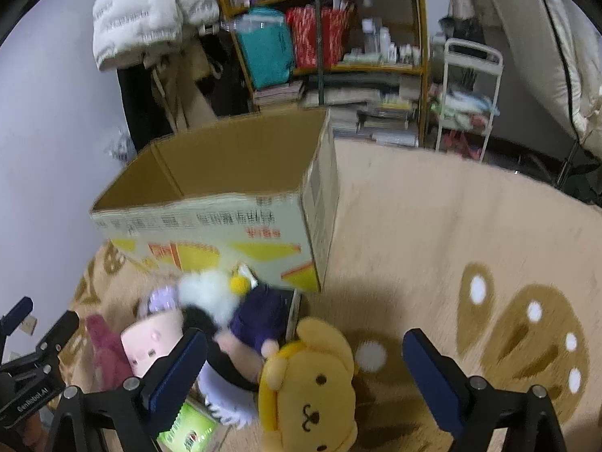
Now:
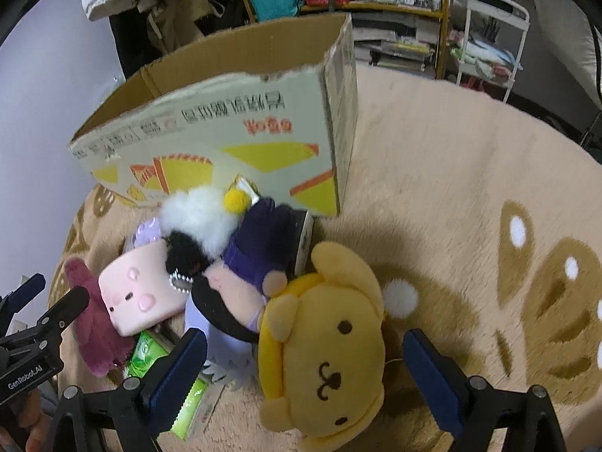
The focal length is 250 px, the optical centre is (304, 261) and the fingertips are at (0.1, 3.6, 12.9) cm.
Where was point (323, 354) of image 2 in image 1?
[306, 399]
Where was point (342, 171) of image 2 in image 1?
[322, 258]
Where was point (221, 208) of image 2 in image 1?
[228, 290]
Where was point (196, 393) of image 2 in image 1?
[207, 431]
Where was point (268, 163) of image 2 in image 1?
[263, 256]
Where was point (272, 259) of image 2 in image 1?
[268, 331]
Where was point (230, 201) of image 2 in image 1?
[235, 285]
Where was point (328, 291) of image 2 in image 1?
[309, 355]
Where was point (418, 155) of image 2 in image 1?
[389, 232]
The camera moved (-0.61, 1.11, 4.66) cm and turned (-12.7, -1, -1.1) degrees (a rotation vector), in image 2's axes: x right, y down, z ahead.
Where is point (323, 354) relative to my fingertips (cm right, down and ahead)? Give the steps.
Match in image 1: (306, 399)
Lens distortion: too large to triangulate
Depth by eye ≈ 10.3 cm
Right of the camera ≈ 0.8 cm
Down from the camera ≈ 4.1 cm
From the fingertips = (right, down, depth) − fingertips = (0.8, 4.1, 10.3) − (0.1, 3.6, 12.9) = (0.7, 0.5, -2.6) cm
Between the fingers? maybe
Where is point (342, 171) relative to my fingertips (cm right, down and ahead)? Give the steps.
Match in image 1: (322, 258)
Lens distortion: too large to triangulate
Depth by eye ≈ 15.6 cm
Right of the camera ≈ 2.5 cm
Down from the camera ≈ -5.9 cm
From the fingertips = (right, down, depth) − fingertips = (2.5, -5.9, 15.6) − (0.1, 3.6, 12.9) = (2.4, -9.5, 2.7) cm
Between the fingers? no
